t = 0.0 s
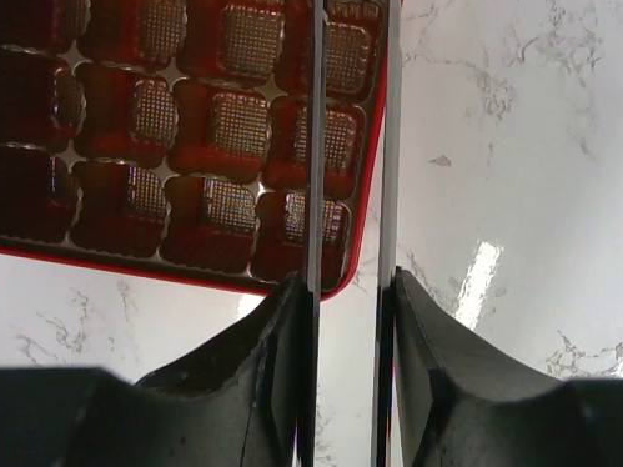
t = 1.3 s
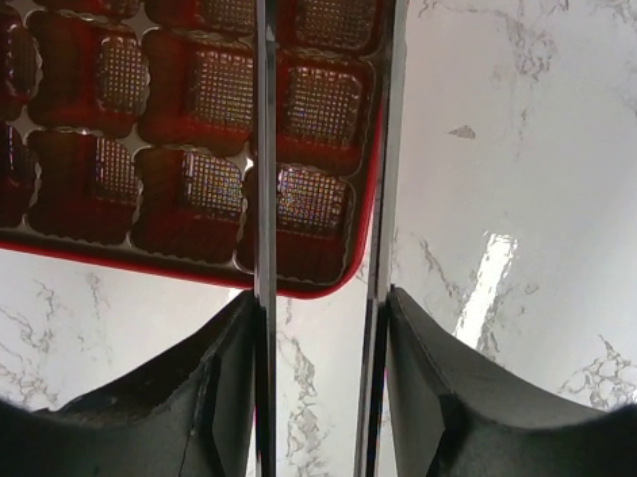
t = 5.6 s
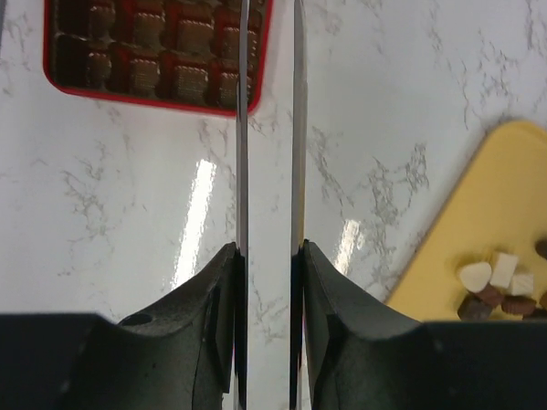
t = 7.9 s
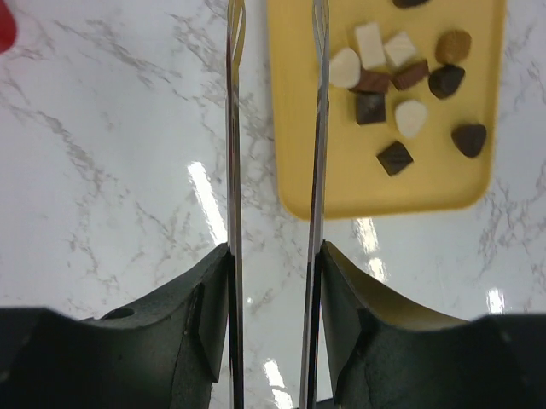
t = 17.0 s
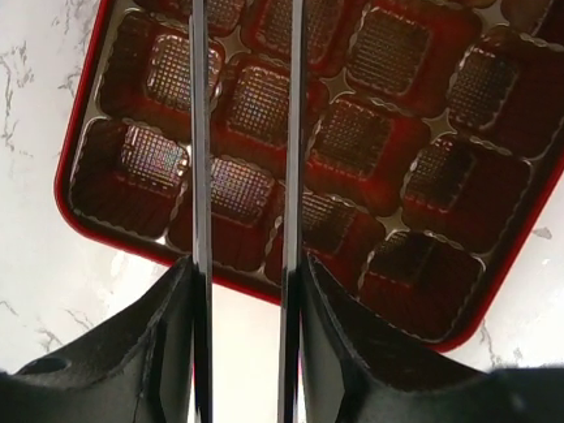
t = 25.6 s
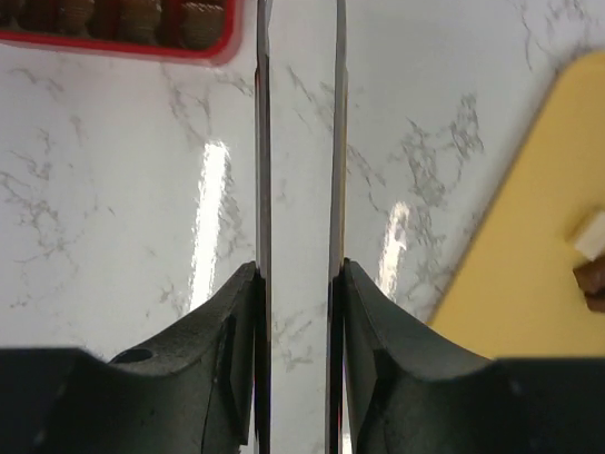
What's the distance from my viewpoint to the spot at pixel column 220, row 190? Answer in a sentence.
The z-distance from the camera to the spot at pixel column 220, row 190 is 34.8 centimetres.
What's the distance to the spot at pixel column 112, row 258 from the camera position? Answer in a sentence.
The camera depth at the spot at pixel column 112, row 258 is 36.0 centimetres.
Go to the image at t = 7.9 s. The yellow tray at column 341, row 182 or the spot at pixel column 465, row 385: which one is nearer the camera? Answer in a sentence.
Between the yellow tray at column 341, row 182 and the spot at pixel column 465, row 385, the one that comes first in depth is the spot at pixel column 465, row 385.
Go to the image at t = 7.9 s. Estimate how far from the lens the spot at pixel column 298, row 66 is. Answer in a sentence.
The z-distance from the camera to the spot at pixel column 298, row 66 is 31.4 centimetres.
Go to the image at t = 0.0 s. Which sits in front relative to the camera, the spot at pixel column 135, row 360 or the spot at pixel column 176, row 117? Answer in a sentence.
Of the spot at pixel column 135, row 360 and the spot at pixel column 176, row 117, the shallower in depth is the spot at pixel column 176, row 117.
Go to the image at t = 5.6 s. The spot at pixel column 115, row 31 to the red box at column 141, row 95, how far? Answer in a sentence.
distance from the spot at pixel column 115, row 31 to the red box at column 141, row 95 is roughly 5.7 centimetres
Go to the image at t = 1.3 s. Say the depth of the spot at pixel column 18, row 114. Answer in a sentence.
Relative to the camera, the spot at pixel column 18, row 114 sits at a depth of 19.7 centimetres.
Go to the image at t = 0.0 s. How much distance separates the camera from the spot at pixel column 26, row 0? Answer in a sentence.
The camera is separated from the spot at pixel column 26, row 0 by 22.9 centimetres.
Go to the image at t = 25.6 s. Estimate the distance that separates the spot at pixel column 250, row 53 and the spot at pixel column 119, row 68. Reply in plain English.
Straight-line distance, the spot at pixel column 250, row 53 to the spot at pixel column 119, row 68: 9.9 centimetres.
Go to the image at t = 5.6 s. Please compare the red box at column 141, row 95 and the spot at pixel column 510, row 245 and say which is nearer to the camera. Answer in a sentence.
Of the red box at column 141, row 95 and the spot at pixel column 510, row 245, nearest the camera position is the red box at column 141, row 95.
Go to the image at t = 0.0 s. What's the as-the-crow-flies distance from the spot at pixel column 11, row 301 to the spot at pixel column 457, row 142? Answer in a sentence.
The spot at pixel column 457, row 142 lies at a distance from the spot at pixel column 11, row 301 of about 27.6 centimetres.
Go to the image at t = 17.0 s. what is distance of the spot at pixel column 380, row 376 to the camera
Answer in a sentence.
The image puts the spot at pixel column 380, row 376 at a depth of 6.9 centimetres.
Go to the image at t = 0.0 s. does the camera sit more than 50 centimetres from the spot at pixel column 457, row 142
no
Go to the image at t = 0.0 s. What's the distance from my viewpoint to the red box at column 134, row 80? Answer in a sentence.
The image puts the red box at column 134, row 80 at a depth of 22.9 centimetres.
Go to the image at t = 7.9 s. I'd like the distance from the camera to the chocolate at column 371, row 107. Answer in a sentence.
The depth of the chocolate at column 371, row 107 is 31.2 centimetres.
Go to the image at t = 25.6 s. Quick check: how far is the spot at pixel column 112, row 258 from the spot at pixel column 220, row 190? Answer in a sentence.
A string stretched from the spot at pixel column 112, row 258 to the spot at pixel column 220, row 190 would measure 10.7 centimetres.
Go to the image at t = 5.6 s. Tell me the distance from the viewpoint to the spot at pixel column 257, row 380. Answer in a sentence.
The spot at pixel column 257, row 380 lies at roughly 41.7 centimetres from the camera.
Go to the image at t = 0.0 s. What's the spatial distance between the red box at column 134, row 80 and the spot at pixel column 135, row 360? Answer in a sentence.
The red box at column 134, row 80 and the spot at pixel column 135, row 360 sit about 16.9 centimetres from each other.
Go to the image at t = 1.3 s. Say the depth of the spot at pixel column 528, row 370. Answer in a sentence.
Along the camera's viewing axis, the spot at pixel column 528, row 370 is 26.5 centimetres out.
